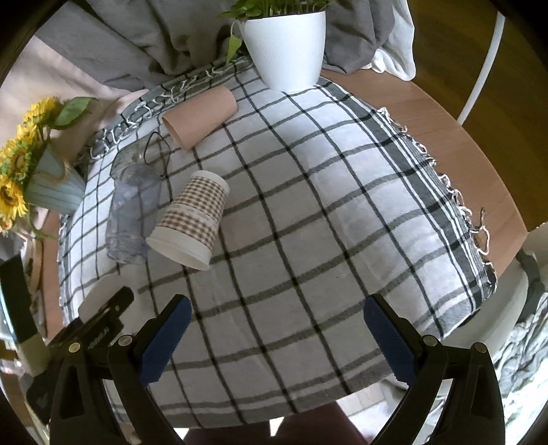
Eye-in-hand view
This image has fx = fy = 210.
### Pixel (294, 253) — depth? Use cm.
21.9

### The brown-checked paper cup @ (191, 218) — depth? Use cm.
18.5

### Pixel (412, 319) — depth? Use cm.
17.5

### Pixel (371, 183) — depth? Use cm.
23.1

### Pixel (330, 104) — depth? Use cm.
28.5

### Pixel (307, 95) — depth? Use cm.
30.1

